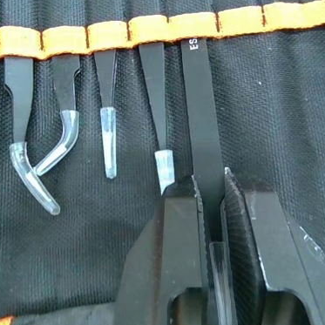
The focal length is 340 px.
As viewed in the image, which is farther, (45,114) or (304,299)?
(45,114)

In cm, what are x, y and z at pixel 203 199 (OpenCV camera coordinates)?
(1.2, 1.1, 10.4)

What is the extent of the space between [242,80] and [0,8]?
0.282 ft

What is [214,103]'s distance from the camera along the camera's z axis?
0.114 m

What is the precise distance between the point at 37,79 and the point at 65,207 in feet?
0.144

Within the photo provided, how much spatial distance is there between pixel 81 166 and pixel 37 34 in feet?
0.157

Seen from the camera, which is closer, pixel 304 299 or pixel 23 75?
pixel 304 299

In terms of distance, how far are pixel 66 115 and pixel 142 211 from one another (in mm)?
40

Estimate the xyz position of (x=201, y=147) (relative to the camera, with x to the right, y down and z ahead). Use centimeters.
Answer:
(1.3, -0.5, 10.9)

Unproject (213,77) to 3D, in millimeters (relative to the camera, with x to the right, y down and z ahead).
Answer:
(18, -29, 116)

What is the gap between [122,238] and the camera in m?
0.108

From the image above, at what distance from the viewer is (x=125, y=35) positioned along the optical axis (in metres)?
0.117

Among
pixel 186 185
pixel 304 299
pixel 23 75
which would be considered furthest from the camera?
pixel 23 75

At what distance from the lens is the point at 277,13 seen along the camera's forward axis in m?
0.119

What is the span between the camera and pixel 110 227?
0.110m

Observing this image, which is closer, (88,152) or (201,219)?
(201,219)

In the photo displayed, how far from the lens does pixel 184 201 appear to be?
2.99 inches

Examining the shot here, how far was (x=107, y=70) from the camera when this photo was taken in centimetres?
11.5

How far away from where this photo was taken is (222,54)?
11.8cm

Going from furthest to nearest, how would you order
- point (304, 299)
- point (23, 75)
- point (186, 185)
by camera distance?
point (23, 75)
point (186, 185)
point (304, 299)

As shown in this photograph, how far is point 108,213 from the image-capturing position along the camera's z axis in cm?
11.1

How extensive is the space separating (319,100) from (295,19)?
0.030 meters
